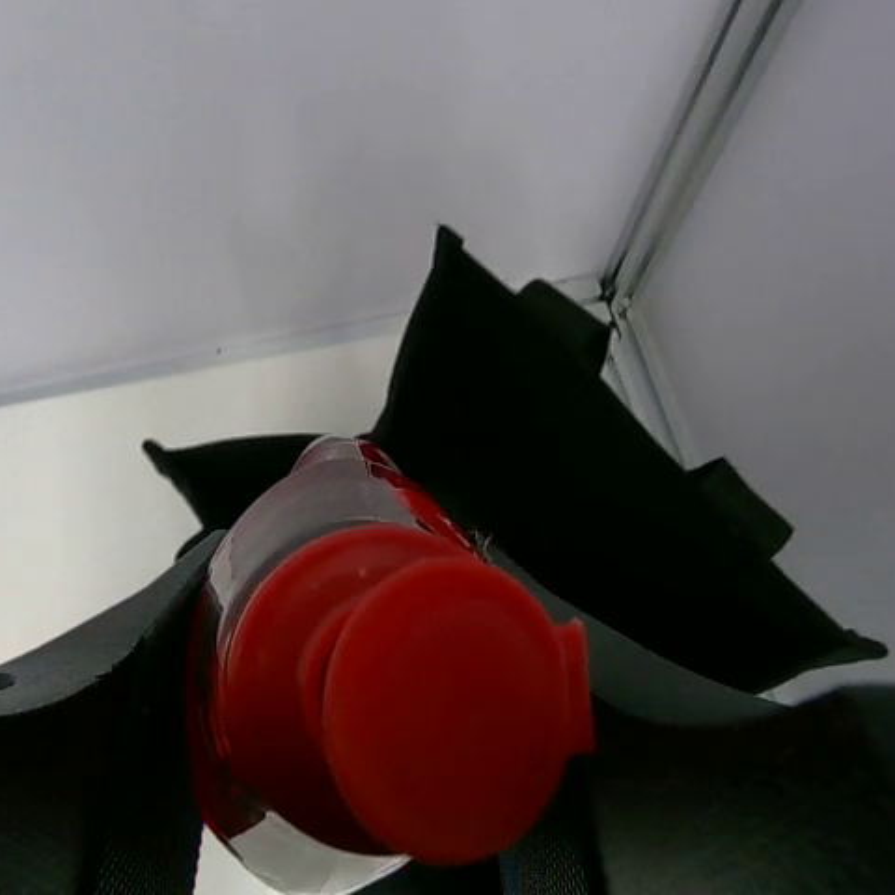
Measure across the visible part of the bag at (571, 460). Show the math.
Actual size ≈ 21.5 cm
Edge pixels: (412, 313), (800, 672)
Apparent size = √((800 − 412)² + (672 − 313)²) = 529 px
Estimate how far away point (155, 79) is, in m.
0.41
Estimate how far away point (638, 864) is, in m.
0.06
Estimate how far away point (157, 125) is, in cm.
44.1
